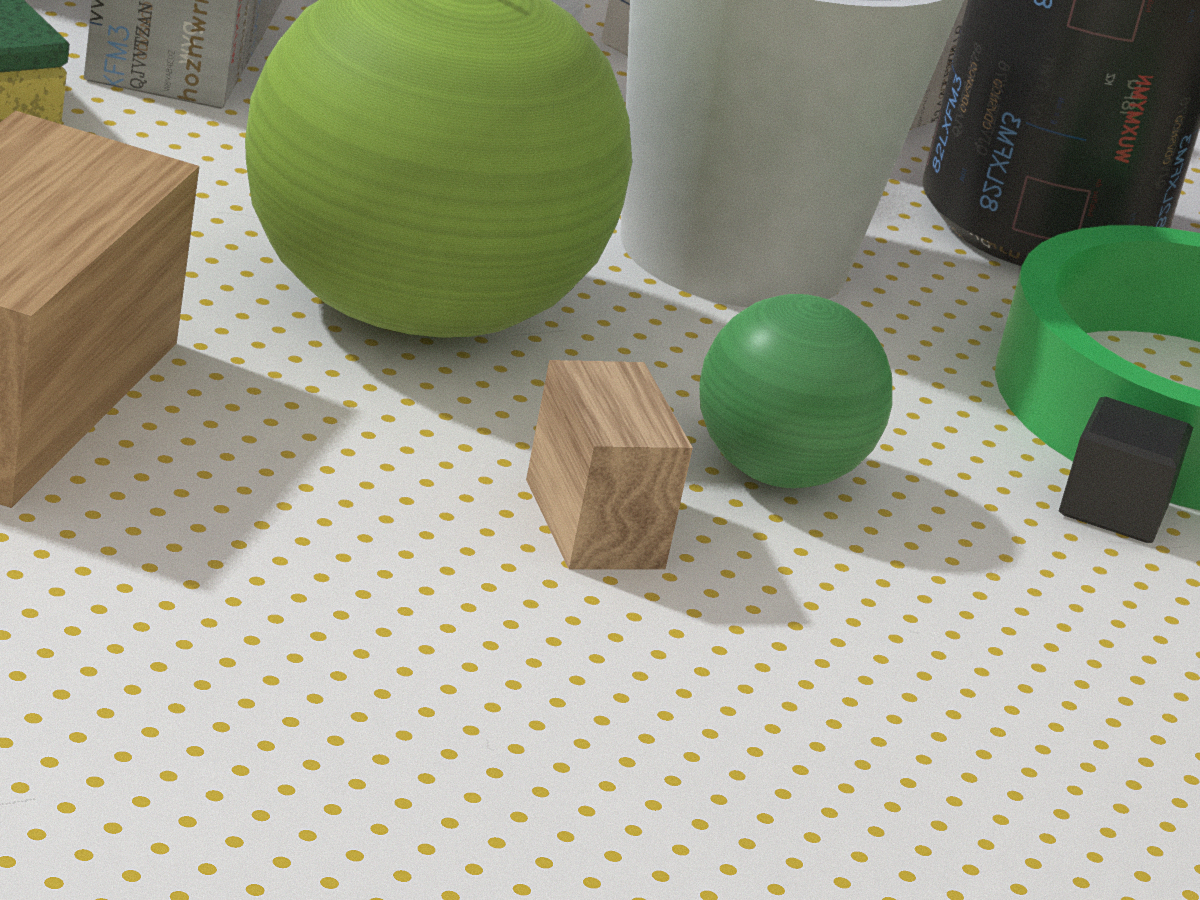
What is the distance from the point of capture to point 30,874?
19.85 inches

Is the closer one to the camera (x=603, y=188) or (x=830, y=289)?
(x=603, y=188)

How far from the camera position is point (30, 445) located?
1.955 ft

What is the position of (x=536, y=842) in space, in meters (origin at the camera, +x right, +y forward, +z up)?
(-0.011, 0.535, -0.066)

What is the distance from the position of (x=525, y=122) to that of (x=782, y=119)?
7.7 cm

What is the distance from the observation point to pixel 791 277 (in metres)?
0.72

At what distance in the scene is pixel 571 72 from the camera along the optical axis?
2.140 ft

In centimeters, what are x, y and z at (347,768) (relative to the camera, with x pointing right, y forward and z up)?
(-4.3, 54.4, -5.5)

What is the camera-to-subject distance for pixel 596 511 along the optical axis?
1.993 feet

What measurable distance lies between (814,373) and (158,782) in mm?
170

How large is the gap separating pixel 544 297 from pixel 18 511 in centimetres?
12.7

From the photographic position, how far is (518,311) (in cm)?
66.5

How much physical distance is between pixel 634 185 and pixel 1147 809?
8.52 inches

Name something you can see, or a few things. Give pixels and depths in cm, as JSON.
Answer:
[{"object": "ball", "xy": [796, 391], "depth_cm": 63.1}]

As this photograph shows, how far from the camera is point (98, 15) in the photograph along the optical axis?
0.76 metres

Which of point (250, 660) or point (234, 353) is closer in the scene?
point (250, 660)

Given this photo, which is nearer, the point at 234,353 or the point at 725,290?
the point at 234,353

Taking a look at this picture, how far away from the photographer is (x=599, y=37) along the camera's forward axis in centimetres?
85.0
